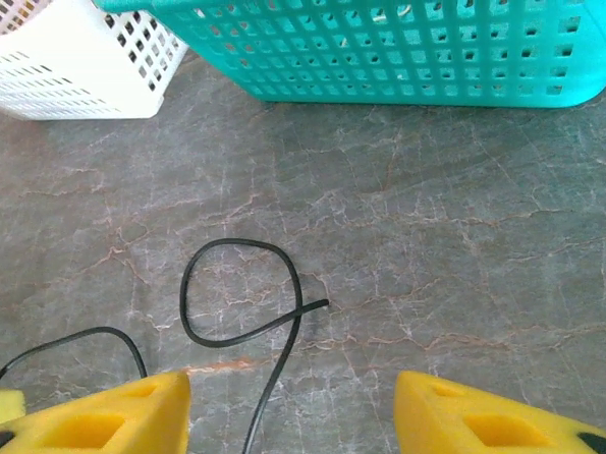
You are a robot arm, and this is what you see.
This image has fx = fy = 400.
Would you say the white basket at pixel <46, 60> is to the right of my fingertips? Write 1 for yes and 0 for no.
=> 0
Compared to the teal basket at pixel <496, 53>, does the white basket at pixel <46, 60> lie to the left or the right in this wrist-camera image?
=> left
The gripper should line up with the white basket at pixel <46, 60>. Does that mean moving down or up in the image?
=> up
Relative to the teal basket at pixel <496, 53>, is the white basket at pixel <46, 60> farther from or closer to the camera?
=> farther
